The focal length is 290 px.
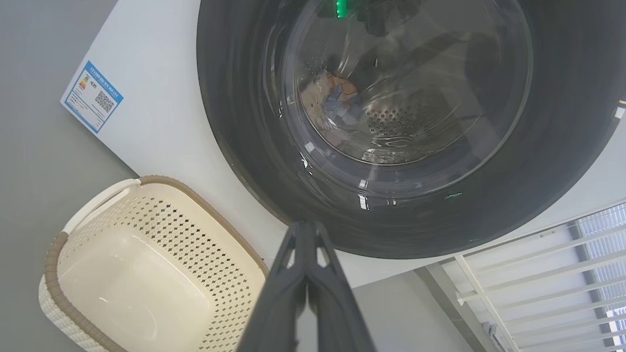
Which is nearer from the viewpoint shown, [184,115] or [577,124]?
[577,124]

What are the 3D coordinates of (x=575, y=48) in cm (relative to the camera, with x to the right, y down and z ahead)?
(25.7, -12.5, 26.8)

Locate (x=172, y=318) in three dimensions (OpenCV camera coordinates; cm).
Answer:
(-22.9, 23.3, 46.2)

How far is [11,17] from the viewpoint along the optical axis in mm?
465

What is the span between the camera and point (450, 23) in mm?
318

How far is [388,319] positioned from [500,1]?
1.039 m

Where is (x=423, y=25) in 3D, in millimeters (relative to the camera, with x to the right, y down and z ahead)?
(129, -175, 331)

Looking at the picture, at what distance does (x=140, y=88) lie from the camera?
1.346ft

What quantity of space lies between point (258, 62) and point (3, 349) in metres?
0.435

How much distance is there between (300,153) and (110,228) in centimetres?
31.7

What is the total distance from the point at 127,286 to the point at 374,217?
0.391m

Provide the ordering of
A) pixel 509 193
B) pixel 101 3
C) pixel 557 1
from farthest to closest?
pixel 101 3
pixel 509 193
pixel 557 1

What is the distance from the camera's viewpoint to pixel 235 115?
1.204 ft

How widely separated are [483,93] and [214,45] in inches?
12.59

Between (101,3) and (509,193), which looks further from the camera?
(101,3)

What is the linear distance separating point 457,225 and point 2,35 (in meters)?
0.776

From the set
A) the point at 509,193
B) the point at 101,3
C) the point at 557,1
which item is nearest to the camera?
the point at 557,1

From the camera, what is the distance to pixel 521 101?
1.044ft

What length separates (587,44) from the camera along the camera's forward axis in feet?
0.856

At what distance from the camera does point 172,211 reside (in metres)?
0.457

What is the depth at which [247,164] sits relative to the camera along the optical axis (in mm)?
400

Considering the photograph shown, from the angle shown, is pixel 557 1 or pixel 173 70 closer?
pixel 557 1

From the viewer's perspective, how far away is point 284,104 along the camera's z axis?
0.384 metres
